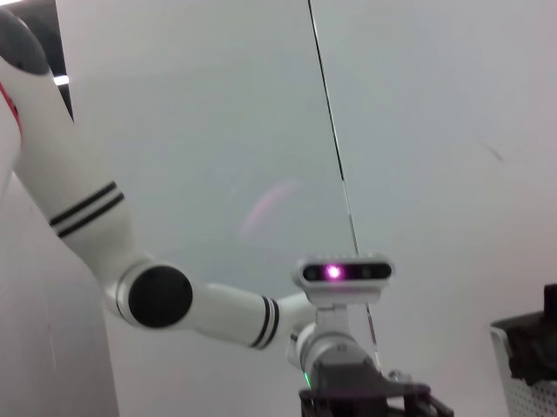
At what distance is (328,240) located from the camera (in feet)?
2.58

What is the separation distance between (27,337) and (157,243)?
13.75 inches

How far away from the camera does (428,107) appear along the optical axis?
78.8 cm

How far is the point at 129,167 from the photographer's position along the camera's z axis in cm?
80.2

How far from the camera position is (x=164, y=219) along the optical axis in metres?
0.80

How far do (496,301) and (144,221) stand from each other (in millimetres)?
531

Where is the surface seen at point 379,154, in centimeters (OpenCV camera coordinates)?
(14.2, -8.4, 79.0)

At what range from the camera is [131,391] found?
0.77m

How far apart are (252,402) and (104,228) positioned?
1.400ft

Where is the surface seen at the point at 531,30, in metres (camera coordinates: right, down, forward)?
(0.363, -0.264, 0.781)

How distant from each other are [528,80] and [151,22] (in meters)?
0.57

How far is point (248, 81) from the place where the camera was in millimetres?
801

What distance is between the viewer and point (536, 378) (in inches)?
19.89

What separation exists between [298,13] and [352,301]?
48.5cm

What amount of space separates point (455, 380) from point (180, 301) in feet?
1.57

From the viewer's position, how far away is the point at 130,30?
2.660 ft

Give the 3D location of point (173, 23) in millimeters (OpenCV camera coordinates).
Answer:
(-168, -282, 804)

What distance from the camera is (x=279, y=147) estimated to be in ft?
2.61
